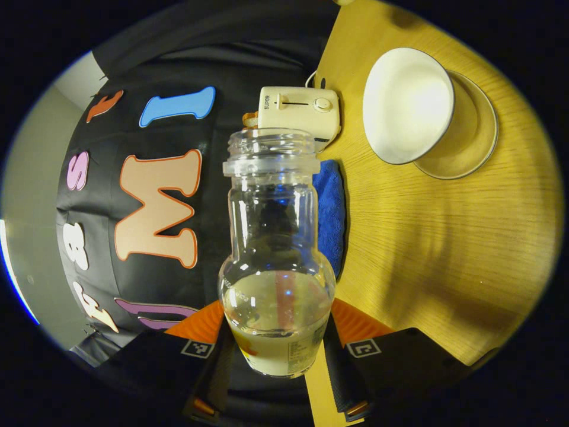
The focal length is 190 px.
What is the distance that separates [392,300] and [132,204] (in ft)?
2.12

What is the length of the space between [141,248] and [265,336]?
0.56 m

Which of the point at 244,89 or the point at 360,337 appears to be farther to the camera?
the point at 244,89

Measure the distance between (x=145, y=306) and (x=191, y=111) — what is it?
0.73 meters

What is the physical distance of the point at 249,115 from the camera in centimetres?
34.1

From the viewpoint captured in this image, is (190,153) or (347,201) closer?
(347,201)

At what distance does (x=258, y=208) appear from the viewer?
0.08 meters

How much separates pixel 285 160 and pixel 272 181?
0.48 inches

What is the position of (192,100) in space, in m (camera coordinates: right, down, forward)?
(-0.265, -0.376, 0.413)

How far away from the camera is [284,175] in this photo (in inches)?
3.15

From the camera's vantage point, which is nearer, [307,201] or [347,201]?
[307,201]

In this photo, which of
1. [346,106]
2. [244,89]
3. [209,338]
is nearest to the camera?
[209,338]

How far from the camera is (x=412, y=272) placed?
129 millimetres

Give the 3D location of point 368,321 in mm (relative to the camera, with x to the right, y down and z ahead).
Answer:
(53, 76, 91)

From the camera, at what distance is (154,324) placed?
0.46 meters

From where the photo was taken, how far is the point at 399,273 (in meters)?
0.15

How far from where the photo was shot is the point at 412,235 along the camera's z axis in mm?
138

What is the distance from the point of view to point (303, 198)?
85 mm

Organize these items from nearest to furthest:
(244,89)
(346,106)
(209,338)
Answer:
(209,338)
(346,106)
(244,89)

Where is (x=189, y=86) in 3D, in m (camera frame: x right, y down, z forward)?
(-0.279, -0.434, 0.390)

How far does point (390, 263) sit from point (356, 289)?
0.09 metres

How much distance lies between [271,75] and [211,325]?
610 millimetres

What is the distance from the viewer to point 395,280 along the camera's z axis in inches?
5.93
